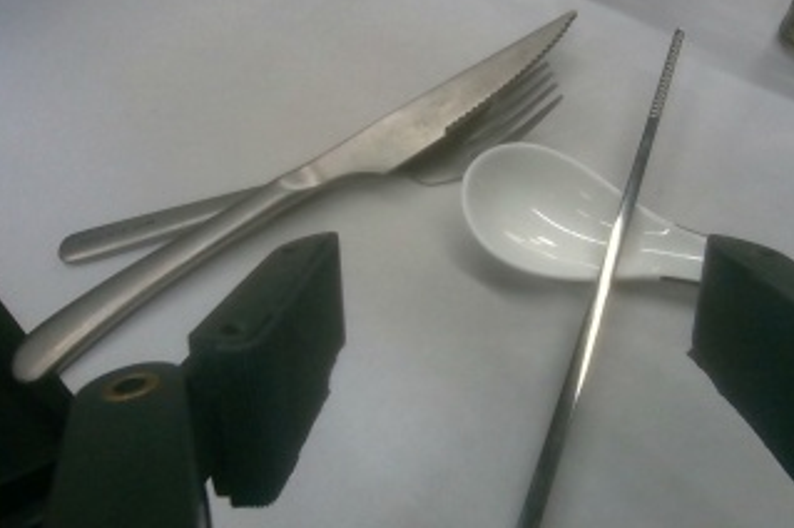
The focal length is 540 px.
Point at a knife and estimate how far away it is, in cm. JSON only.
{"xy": [414, 128], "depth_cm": 19.4}
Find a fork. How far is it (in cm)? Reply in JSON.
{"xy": [501, 123], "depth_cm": 20.5}
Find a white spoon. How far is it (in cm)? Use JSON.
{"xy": [538, 198], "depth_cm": 17.4}
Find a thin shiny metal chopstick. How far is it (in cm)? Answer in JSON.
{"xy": [548, 459], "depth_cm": 15.0}
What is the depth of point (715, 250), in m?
0.091
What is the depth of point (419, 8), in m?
0.244
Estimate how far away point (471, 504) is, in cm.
14.9
